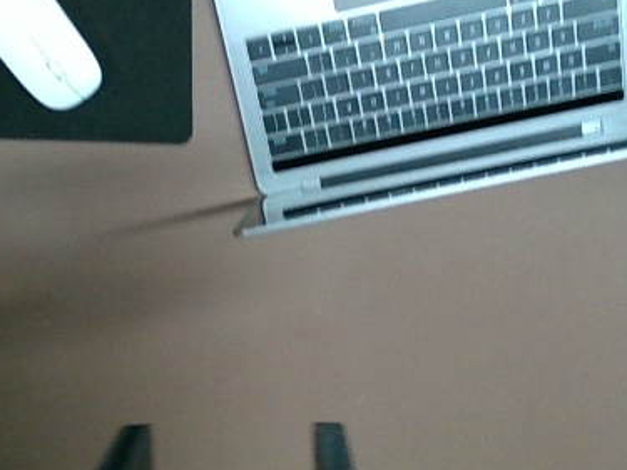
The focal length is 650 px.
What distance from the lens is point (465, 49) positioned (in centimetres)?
48.0

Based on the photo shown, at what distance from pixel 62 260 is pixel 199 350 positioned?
0.14 m

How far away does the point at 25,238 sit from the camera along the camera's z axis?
1.677ft

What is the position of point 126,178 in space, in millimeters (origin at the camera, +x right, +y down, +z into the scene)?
(-148, -45, 501)

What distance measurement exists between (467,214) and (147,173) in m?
0.26

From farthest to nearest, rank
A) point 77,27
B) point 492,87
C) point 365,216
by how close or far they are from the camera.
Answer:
point 365,216, point 492,87, point 77,27

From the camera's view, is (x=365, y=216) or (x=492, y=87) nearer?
(x=492, y=87)

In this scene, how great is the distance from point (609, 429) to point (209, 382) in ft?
1.19

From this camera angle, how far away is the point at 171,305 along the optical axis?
53.8 cm

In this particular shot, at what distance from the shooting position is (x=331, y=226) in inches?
20.66

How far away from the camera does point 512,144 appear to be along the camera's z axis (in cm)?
50.7

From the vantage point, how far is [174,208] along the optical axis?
1.676ft

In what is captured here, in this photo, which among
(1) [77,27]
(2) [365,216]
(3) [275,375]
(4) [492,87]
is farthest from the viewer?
(3) [275,375]

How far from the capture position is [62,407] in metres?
0.56

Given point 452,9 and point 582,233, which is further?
point 582,233

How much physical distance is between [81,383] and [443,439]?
32.7 cm

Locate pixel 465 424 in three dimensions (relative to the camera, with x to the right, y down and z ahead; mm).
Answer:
(135, 169, 594)

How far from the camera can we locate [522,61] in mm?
486

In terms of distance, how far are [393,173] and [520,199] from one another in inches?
4.22

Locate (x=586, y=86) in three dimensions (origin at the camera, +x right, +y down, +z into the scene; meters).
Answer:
(0.205, -0.113, 0.497)

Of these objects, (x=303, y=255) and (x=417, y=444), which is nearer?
(x=303, y=255)

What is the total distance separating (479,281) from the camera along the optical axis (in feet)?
1.80

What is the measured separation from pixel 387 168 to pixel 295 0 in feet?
0.47
